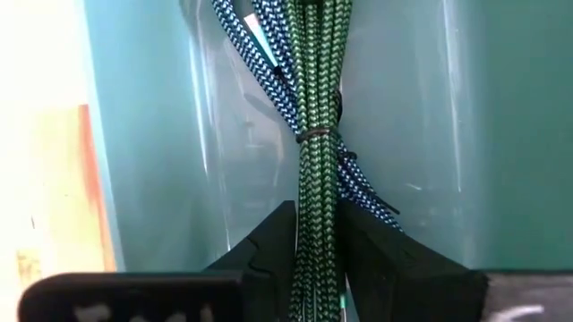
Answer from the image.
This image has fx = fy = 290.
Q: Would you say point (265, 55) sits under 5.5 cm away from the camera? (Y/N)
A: N.
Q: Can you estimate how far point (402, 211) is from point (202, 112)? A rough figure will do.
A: 9 cm.
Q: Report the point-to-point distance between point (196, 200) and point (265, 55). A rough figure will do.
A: 6 cm.
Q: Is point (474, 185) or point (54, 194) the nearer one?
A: Point (474, 185).
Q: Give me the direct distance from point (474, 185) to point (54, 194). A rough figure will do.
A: 20 cm.
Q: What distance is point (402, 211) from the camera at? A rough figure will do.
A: 12 cm.
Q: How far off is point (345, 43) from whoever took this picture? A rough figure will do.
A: 10 cm.
